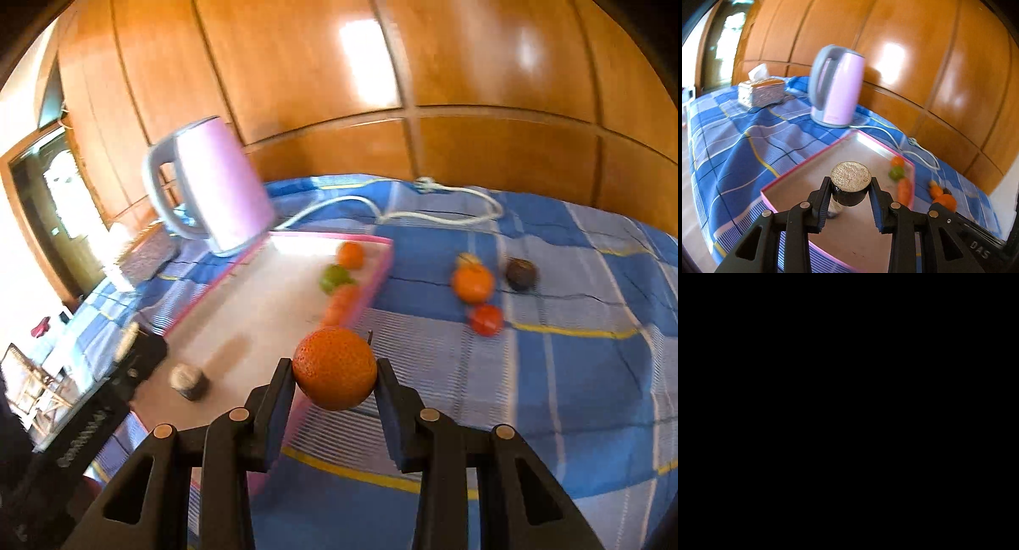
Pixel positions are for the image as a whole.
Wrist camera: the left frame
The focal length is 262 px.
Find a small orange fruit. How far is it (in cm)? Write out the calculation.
Position in the image: (351, 255)
Edges: (337, 250), (365, 260)
Size in the image = sqrt((365 - 337)^2 + (260 - 250)^2) = 30 px
True size: about 3.2 cm
Depth = focal length * true size / size in the image = 262 * 3.2 / 30 = 27.9 cm
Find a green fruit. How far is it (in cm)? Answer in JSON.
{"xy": [335, 277], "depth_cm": 26.0}
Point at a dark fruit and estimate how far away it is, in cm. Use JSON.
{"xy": [521, 275], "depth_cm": 21.5}
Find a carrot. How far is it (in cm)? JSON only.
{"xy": [339, 307], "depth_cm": 22.2}
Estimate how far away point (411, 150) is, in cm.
41.6
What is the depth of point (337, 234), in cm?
32.0
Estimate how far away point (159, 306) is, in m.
0.38
